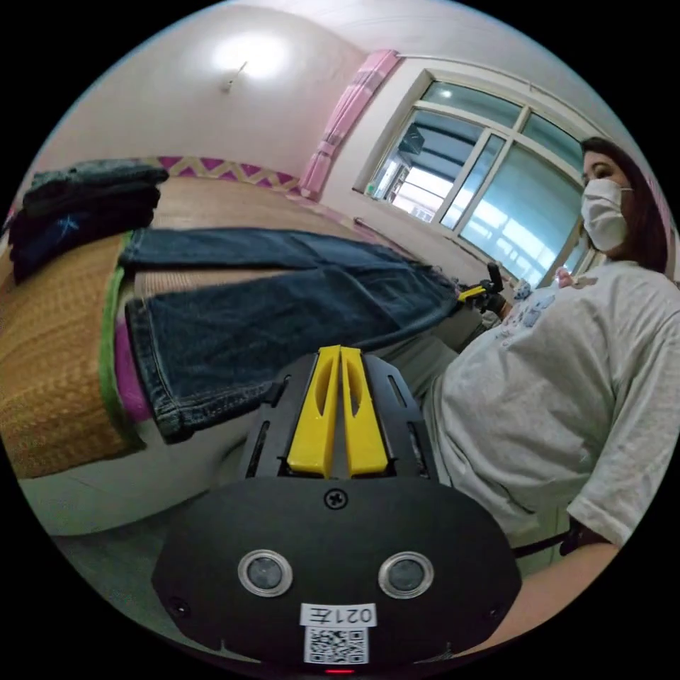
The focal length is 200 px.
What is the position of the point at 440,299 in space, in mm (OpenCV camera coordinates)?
(527, -249, 987)

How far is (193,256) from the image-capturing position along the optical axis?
369mm

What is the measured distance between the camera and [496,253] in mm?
1526

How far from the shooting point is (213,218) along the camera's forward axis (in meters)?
0.580

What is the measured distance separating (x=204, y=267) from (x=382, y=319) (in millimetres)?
462

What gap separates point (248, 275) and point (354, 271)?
14.46 inches

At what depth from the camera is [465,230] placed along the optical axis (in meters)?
1.639

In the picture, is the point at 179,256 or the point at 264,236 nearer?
the point at 179,256

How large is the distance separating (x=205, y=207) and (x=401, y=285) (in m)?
0.962

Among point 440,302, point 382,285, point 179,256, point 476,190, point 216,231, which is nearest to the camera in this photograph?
point 179,256

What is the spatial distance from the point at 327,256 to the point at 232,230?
35.0cm

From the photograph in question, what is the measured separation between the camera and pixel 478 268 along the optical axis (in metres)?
1.547

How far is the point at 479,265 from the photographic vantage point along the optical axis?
153.5 centimetres

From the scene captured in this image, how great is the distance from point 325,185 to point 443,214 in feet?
5.358

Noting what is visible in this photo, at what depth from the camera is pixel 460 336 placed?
1.767 metres

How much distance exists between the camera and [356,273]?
662 millimetres

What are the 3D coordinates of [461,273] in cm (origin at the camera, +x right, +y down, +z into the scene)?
(113.8, -70.4, 165.5)

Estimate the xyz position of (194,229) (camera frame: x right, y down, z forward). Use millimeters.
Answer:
(-466, -367, 458)

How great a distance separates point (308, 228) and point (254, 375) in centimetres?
91.7

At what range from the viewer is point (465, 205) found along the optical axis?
1.526 meters

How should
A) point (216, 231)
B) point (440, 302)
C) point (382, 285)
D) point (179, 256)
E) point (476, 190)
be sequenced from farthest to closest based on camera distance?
1. point (476, 190)
2. point (440, 302)
3. point (382, 285)
4. point (216, 231)
5. point (179, 256)

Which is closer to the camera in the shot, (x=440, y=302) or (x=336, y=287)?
(x=336, y=287)

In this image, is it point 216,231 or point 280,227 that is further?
point 280,227
